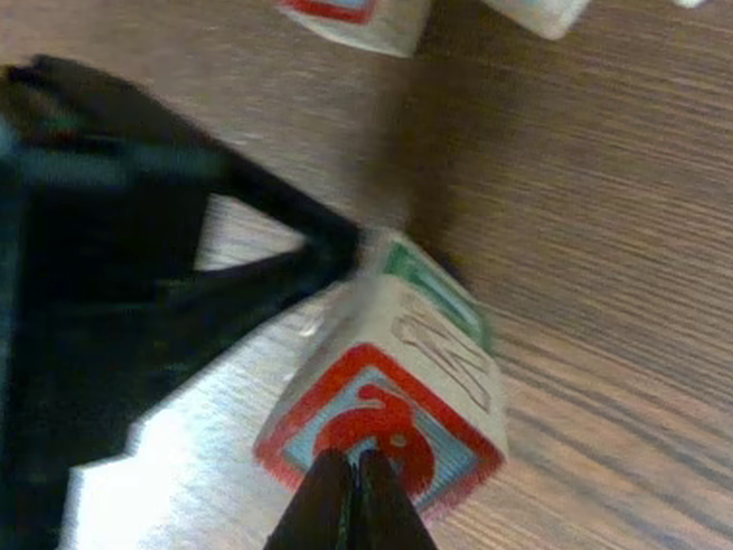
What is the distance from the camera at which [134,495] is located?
0.241 meters

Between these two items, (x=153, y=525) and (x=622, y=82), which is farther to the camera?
(x=153, y=525)

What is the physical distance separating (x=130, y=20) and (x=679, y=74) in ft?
0.622

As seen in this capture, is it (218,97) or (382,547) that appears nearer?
(382,547)

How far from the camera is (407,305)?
0.138 metres

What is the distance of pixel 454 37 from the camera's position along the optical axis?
180mm

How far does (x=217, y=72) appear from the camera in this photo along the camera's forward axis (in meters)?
0.215

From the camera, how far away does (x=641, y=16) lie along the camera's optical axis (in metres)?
0.160

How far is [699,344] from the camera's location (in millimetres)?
159

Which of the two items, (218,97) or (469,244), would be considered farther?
(218,97)

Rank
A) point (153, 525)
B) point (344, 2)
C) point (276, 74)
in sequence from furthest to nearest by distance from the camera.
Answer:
point (153, 525) > point (276, 74) > point (344, 2)

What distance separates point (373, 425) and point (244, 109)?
0.454 ft

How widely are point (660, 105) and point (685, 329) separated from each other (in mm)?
57

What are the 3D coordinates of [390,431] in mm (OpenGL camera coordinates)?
(4, -27, -109)

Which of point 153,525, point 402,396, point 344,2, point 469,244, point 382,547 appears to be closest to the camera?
point 382,547

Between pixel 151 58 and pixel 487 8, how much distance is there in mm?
125

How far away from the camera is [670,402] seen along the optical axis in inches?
6.38

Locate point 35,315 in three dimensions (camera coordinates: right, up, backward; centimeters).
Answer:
(-4.2, -0.5, -7.8)

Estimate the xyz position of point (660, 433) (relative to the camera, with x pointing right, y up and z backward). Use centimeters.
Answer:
(7.5, -4.1, -16.4)

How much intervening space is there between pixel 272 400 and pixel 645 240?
126 millimetres

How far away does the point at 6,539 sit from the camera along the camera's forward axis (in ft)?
0.289

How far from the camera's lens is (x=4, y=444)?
0.270 ft

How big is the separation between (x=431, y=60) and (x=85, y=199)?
0.429 feet
